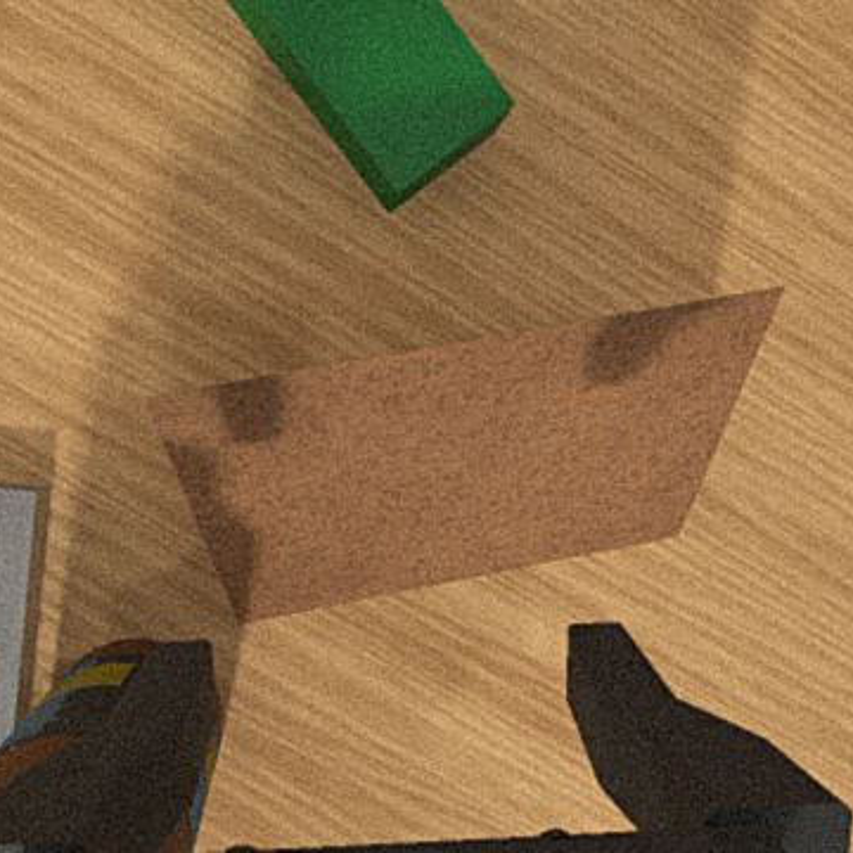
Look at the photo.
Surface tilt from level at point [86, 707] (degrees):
90
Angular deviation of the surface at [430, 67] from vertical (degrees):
90
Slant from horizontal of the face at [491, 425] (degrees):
51
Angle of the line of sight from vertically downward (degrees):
8
